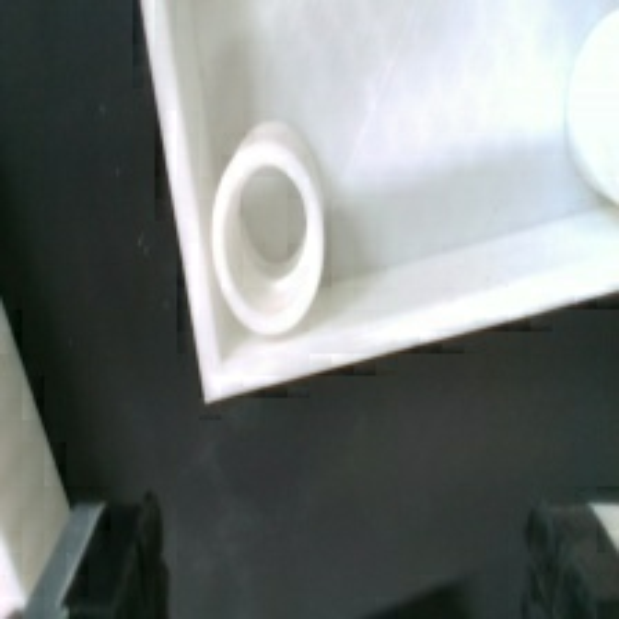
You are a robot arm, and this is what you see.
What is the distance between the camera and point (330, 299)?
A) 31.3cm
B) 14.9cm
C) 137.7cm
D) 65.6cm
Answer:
B
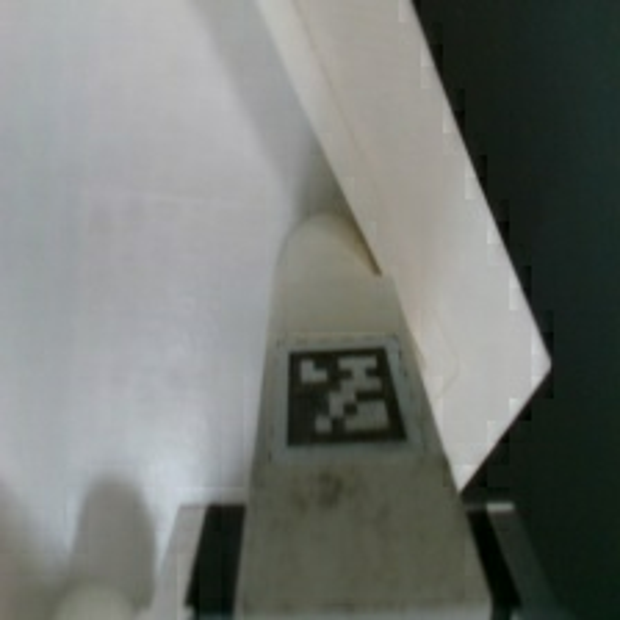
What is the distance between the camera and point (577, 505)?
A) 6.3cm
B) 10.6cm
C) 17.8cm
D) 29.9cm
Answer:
C
